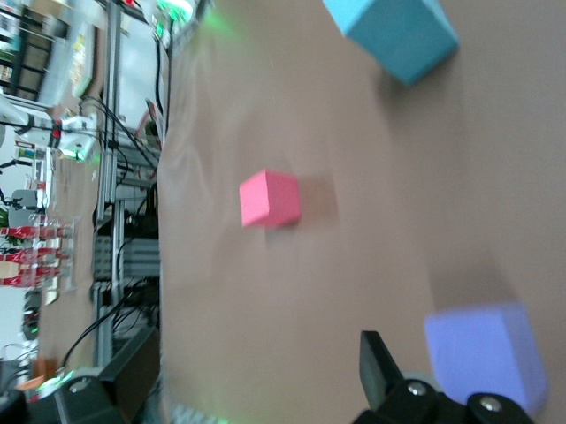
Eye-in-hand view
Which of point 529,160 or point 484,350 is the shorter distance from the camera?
point 484,350
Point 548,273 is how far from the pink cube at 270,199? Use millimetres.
about 296mm
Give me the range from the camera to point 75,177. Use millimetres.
about 1638mm
